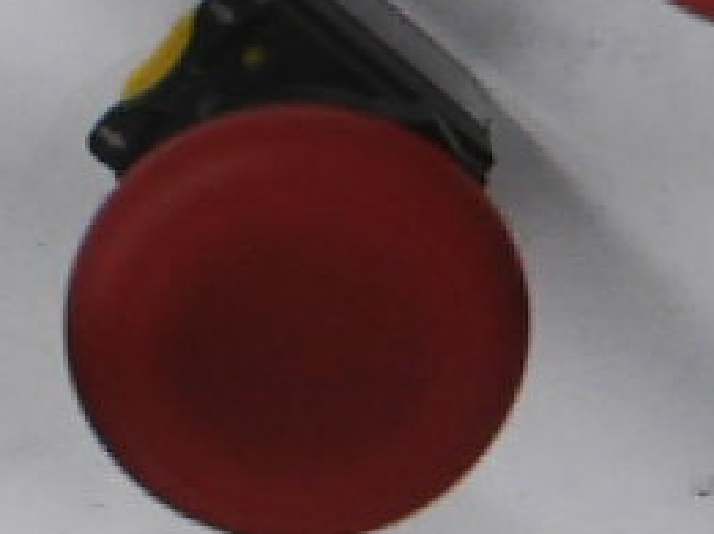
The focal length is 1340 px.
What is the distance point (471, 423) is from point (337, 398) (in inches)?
0.45

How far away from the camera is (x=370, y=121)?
109 mm

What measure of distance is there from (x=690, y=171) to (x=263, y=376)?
0.095m

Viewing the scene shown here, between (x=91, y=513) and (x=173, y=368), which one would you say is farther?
(x=91, y=513)

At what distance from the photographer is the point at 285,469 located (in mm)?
116

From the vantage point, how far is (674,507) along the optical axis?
0.210 metres

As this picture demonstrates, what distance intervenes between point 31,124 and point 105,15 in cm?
1.9

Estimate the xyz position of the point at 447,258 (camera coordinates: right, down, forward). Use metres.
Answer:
(0.007, -0.001, 0.109)

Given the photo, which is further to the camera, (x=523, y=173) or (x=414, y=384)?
(x=523, y=173)

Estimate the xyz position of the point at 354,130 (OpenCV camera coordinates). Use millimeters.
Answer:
(0, -11, 107)

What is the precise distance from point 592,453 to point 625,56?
61 mm

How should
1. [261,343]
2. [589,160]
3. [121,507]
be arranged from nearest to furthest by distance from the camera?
[261,343]
[589,160]
[121,507]

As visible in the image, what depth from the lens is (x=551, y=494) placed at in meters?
0.209

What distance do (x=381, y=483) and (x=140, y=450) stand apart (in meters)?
0.020

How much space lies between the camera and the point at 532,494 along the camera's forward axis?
20.9 centimetres

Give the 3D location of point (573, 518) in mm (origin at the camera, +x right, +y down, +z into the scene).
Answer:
(32, 37, 211)

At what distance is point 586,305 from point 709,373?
21mm

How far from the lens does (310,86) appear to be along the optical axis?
0.468ft

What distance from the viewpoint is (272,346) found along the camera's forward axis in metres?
0.112

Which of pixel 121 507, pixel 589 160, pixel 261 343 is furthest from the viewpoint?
pixel 121 507

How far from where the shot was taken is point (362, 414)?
0.375 feet

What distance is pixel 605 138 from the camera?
185mm

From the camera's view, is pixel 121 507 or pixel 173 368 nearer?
pixel 173 368
